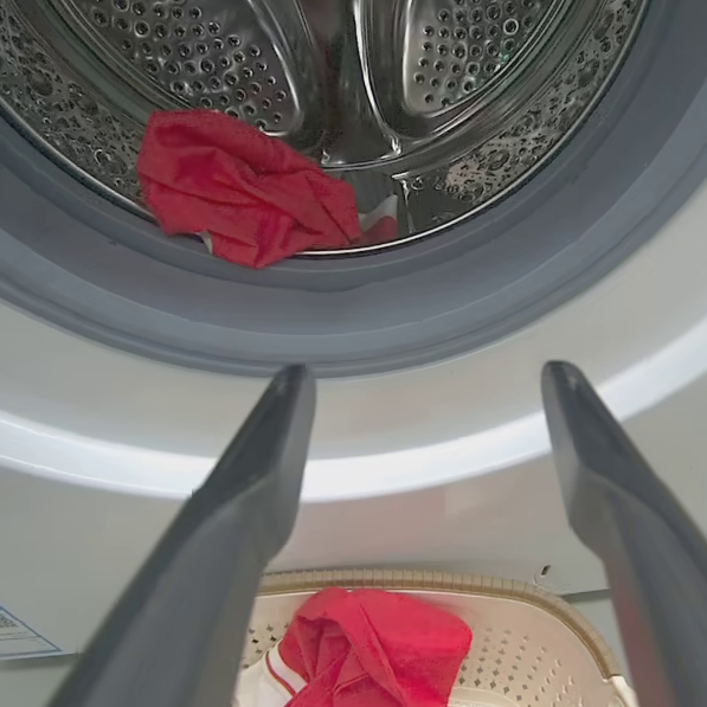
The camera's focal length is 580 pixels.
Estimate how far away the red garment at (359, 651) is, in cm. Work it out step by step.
Actual span ≈ 11.3 cm
Endpoints: (278, 651), (467, 651)
Span in pixels = 467 - 278 = 189 px
Distance = focal length * actual span / span in pixels = 580 * 11.3 / 189 = 34.7 cm
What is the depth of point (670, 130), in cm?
21.1
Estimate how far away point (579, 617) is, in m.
0.345
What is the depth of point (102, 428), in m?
0.242
